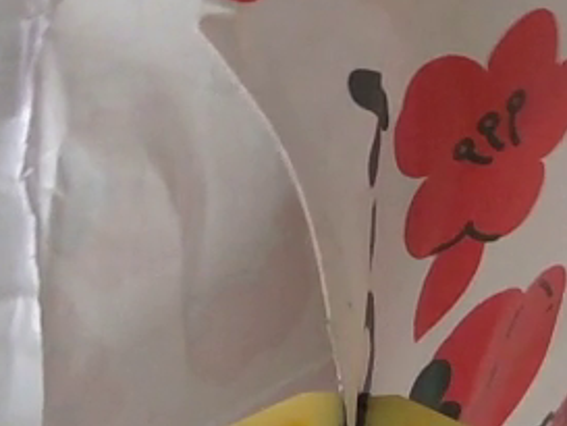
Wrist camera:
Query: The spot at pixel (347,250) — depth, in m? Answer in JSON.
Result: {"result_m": 0.091}
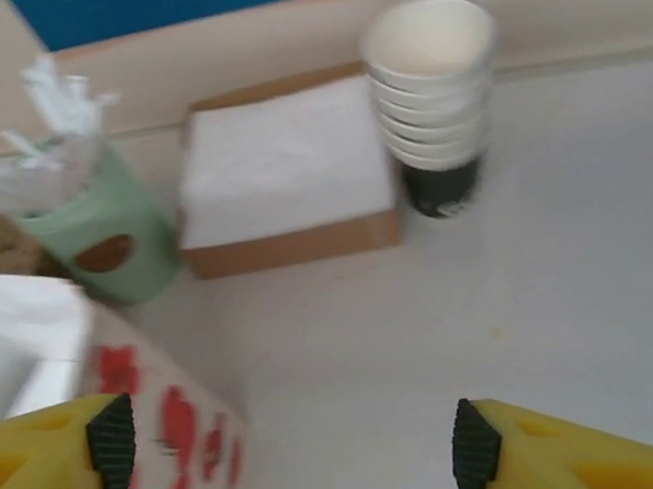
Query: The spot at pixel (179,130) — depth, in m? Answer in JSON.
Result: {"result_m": 0.700}
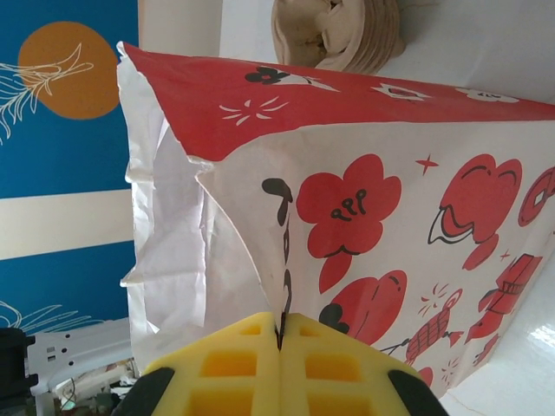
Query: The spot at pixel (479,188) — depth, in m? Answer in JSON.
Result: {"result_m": 0.148}
